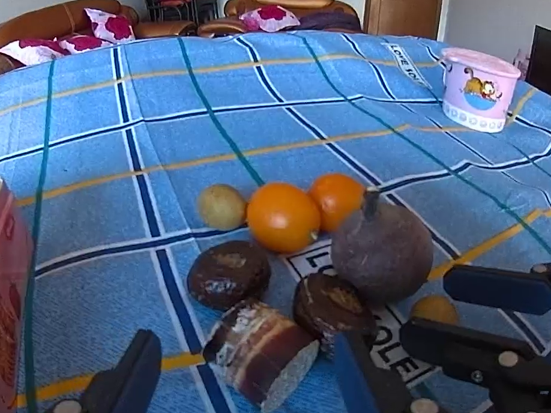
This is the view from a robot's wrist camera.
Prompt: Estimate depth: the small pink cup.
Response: 32.5 centimeters

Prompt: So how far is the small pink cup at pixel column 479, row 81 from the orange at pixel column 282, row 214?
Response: 32.9 centimeters

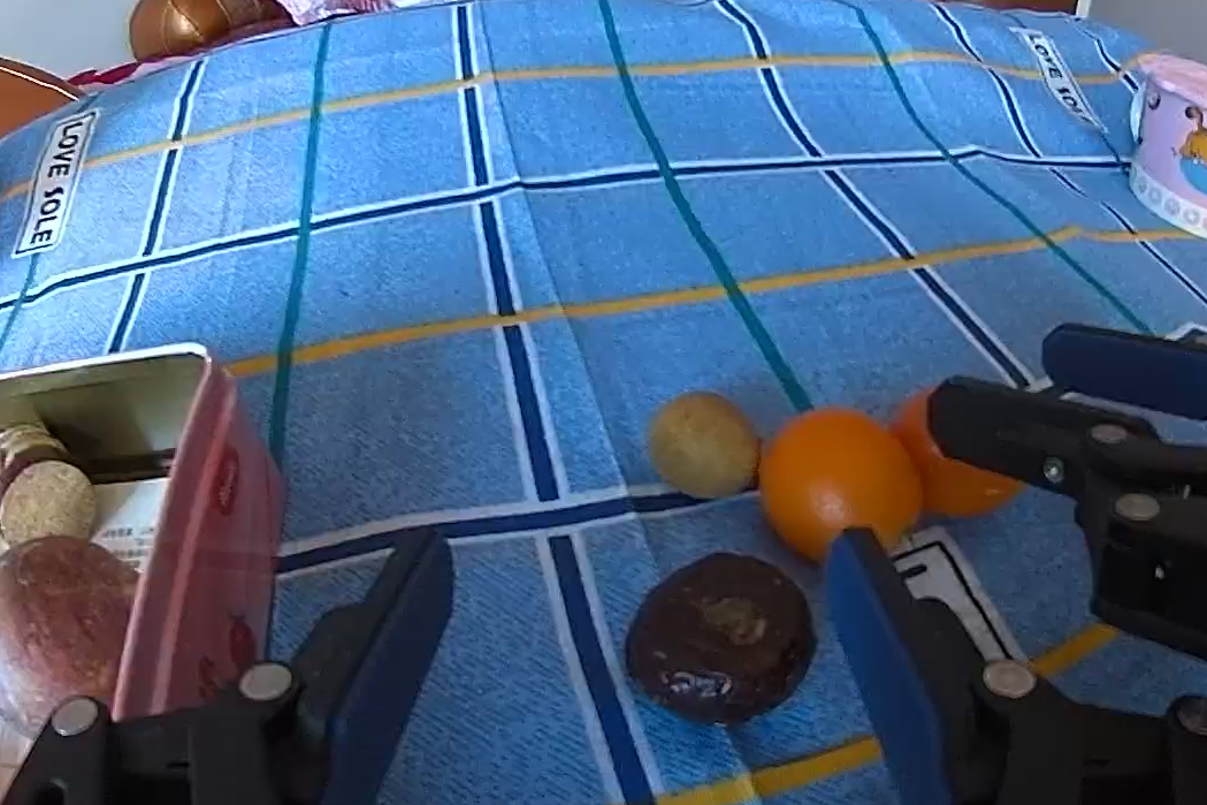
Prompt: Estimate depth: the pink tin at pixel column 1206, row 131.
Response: 27.4 centimeters

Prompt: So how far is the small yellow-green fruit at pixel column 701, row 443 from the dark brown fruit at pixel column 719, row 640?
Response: 5.4 centimeters

